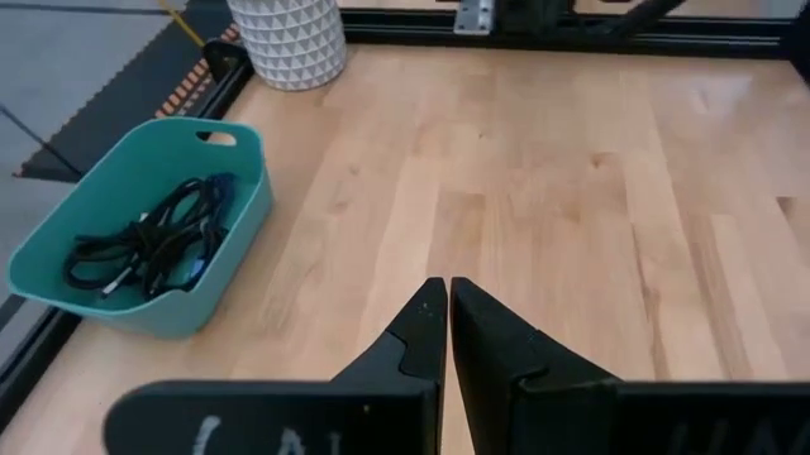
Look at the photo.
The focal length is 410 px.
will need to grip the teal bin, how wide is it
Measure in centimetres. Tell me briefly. The true width of the teal bin is 15.3 cm.
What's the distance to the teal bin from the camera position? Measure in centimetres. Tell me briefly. The teal bin lies at roughly 41.8 cm from the camera.
